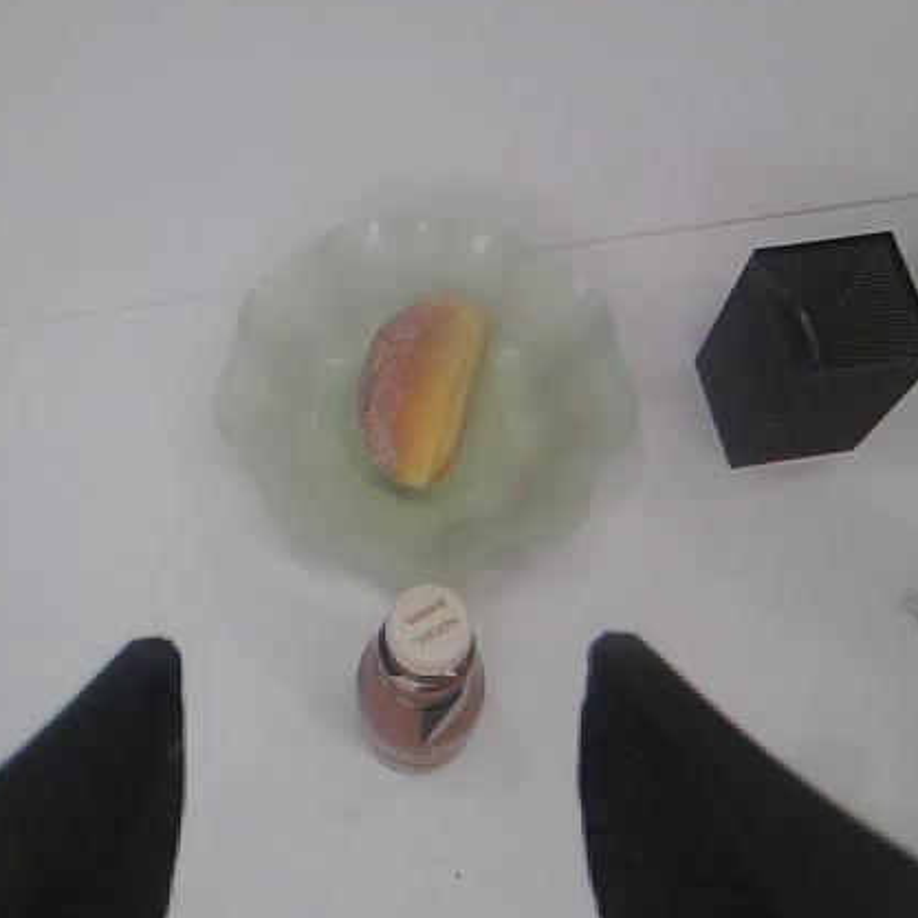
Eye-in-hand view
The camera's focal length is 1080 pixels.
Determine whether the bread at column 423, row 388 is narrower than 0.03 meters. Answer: No.
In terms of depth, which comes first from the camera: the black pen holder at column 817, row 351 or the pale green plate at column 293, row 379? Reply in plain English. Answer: Between the black pen holder at column 817, row 351 and the pale green plate at column 293, row 379, the lens is nearest to the black pen holder.
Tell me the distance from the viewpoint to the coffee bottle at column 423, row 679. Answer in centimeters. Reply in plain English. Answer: Measured from the camera, the coffee bottle at column 423, row 679 is 40.4 centimeters away.
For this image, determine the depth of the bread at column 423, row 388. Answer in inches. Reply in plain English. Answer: The distance between the lens and the bread at column 423, row 388 is 22.0 inches.
